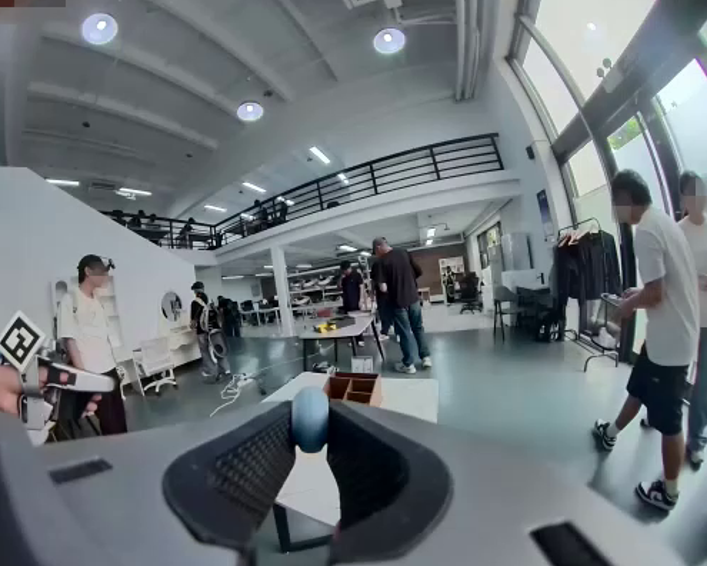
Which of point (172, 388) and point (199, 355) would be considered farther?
point (199, 355)

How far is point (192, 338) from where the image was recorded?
3.329m

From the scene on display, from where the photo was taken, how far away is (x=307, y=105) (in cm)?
439.2

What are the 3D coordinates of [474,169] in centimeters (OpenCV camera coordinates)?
(238.7, -219.2, 382.8)

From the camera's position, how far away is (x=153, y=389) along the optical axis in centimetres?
224.9

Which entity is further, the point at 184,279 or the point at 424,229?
the point at 424,229

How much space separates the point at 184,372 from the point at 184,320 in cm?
105.1

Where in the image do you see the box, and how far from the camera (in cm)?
(353,388), 74.7 cm

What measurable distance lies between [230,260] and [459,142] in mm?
6296

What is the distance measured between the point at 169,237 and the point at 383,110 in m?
6.502

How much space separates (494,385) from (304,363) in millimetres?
2005

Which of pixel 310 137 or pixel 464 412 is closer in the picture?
pixel 464 412

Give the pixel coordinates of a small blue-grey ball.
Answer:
(310, 419)

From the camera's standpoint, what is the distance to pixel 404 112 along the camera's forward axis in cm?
416.8

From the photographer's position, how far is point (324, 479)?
40.9 cm

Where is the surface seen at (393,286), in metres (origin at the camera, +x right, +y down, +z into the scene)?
(0.469, 0.039, 2.557)

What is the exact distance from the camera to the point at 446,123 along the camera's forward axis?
392.1 cm

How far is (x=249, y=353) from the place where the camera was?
3959 mm

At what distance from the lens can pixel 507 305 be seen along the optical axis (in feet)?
12.048
